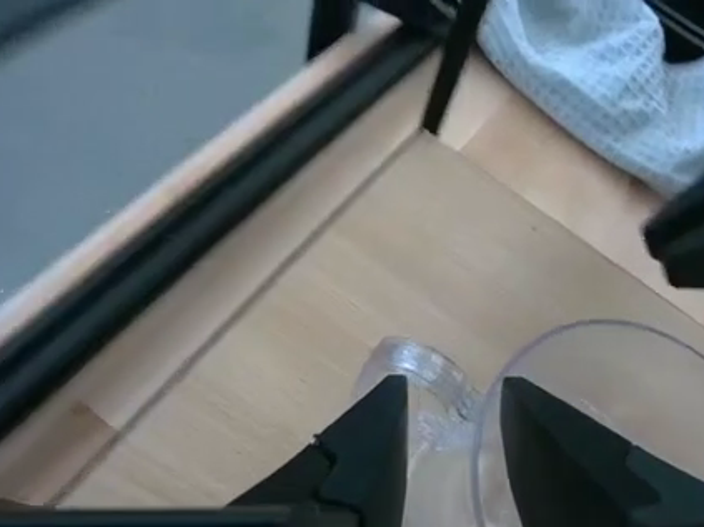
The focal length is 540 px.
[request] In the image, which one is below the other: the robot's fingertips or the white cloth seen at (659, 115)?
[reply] the robot's fingertips
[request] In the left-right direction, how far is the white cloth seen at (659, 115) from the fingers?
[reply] right: 135 millimetres
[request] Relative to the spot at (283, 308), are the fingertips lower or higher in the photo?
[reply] lower
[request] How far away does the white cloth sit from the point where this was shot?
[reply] 310 millimetres
